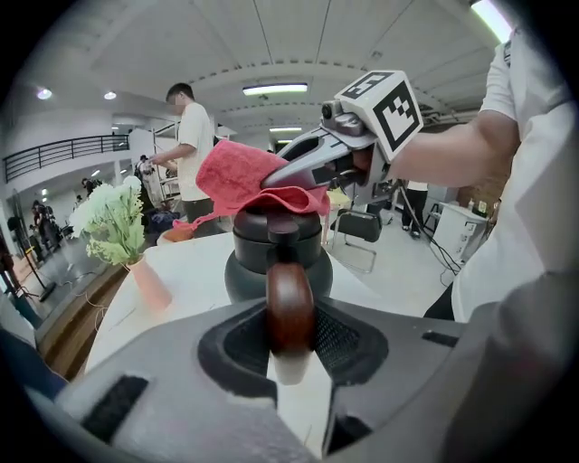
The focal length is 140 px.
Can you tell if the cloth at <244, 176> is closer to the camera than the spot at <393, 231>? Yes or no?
yes

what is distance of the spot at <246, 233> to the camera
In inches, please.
approximately 4.5 inches

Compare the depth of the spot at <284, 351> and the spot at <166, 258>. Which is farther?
the spot at <166, 258>

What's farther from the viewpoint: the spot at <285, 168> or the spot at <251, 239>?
the spot at <285, 168>

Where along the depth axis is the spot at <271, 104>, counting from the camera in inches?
approximately 120.5 inches

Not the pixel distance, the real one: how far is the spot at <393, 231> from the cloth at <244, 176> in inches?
approximately 116.0 inches

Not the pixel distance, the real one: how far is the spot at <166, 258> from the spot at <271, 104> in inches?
approximately 178.7 inches

